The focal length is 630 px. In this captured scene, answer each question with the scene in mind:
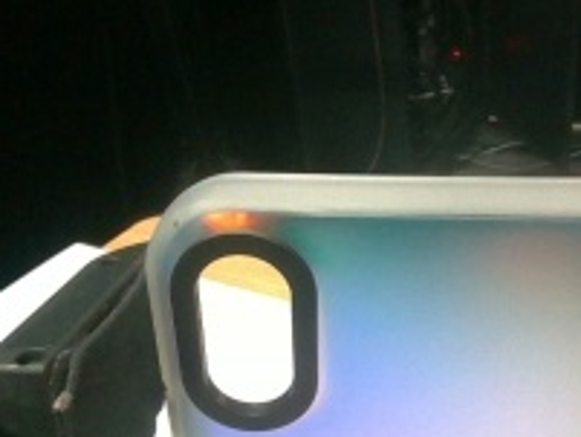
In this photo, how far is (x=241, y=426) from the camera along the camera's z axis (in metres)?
0.08

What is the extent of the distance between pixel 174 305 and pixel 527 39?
1.83 m

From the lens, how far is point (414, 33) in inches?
75.20

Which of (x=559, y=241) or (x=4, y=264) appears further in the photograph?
(x=4, y=264)

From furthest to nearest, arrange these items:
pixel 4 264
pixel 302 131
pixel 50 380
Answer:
pixel 302 131 → pixel 4 264 → pixel 50 380

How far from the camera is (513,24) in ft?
5.83

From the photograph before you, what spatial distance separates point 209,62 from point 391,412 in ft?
5.13

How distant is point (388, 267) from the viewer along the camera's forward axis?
72 millimetres

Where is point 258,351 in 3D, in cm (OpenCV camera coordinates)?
(-2.2, 9.8, 46.3)

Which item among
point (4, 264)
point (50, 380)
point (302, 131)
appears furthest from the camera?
point (302, 131)

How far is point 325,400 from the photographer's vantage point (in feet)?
0.26

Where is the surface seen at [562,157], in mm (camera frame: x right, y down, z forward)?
(737, -165, 1650)

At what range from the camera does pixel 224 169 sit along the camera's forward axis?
1.68 m

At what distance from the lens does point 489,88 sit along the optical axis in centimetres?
207.0

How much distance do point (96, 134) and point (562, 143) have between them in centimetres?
117.6

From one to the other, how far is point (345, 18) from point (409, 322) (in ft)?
4.62

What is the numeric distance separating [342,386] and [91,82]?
4.782ft

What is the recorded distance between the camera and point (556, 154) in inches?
65.92

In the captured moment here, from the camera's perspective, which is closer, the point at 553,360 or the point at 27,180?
the point at 553,360

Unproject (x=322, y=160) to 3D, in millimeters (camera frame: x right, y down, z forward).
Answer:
(86, -149, 1642)

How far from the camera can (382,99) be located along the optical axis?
1493 mm

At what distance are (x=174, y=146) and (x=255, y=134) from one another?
0.23 meters

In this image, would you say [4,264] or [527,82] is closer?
[4,264]
